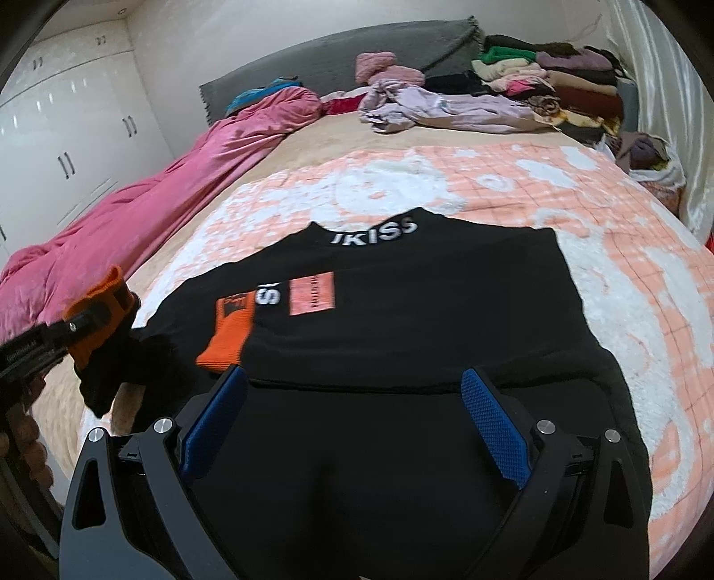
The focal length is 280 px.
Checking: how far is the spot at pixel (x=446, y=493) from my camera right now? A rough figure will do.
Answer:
Somewhere near 12 centimetres.
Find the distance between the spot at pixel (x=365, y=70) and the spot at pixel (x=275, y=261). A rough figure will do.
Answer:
Around 164 centimetres, point to point.
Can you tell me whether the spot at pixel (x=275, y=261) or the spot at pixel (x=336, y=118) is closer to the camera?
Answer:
Going with the spot at pixel (x=275, y=261).
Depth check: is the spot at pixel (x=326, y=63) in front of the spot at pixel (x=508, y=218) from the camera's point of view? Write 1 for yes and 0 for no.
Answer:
0
